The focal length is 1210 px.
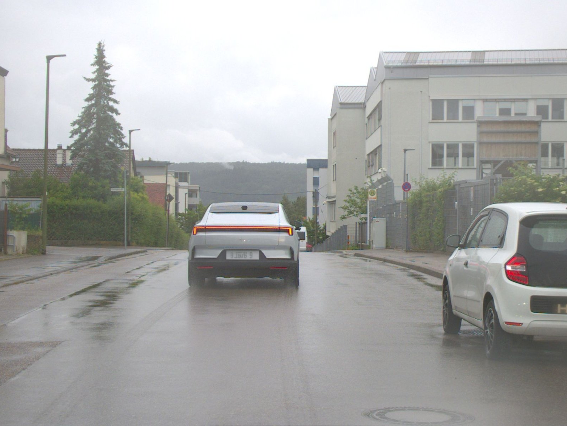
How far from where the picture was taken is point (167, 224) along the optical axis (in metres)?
76.7

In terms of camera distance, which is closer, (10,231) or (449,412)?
(449,412)

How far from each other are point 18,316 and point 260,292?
19.0 feet

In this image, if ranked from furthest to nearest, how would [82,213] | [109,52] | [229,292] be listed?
[109,52] → [82,213] → [229,292]

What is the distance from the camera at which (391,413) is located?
28.0ft

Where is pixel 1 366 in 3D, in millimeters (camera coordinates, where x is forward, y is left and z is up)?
(11006, 2552, -1380)

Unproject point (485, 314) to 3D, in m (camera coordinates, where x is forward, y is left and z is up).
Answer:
(12.46, -2.07, -1.04)

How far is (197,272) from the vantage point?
67.7 ft

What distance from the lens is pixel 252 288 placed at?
2052 cm

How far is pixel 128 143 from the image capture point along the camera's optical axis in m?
68.0

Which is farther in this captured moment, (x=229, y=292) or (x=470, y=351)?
(x=229, y=292)

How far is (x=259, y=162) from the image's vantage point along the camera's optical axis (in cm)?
2041

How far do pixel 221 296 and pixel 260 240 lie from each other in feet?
3.76

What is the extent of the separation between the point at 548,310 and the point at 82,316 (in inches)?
243

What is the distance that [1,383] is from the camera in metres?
9.80

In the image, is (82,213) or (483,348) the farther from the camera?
(82,213)

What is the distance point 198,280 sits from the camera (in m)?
20.6

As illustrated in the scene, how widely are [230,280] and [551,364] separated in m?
9.58

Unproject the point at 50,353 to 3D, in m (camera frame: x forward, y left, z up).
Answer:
(11.81, 2.26, -1.35)

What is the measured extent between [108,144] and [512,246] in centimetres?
5663

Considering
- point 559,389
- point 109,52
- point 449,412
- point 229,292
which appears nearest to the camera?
point 449,412

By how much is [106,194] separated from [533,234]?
5498 centimetres

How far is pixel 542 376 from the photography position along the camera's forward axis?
11.4 m
